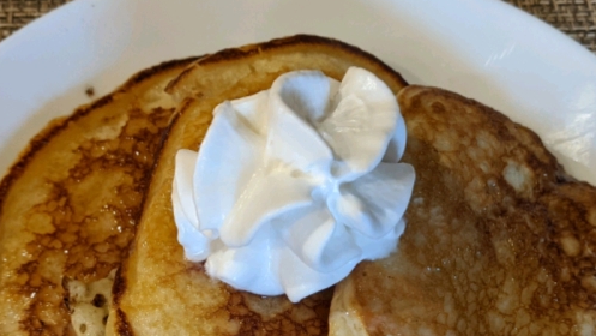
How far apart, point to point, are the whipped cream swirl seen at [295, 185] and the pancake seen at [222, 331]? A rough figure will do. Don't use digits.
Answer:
five centimetres
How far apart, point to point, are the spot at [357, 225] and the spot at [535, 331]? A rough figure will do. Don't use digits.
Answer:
six centimetres
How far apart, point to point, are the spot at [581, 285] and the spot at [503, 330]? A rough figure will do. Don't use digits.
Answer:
three centimetres
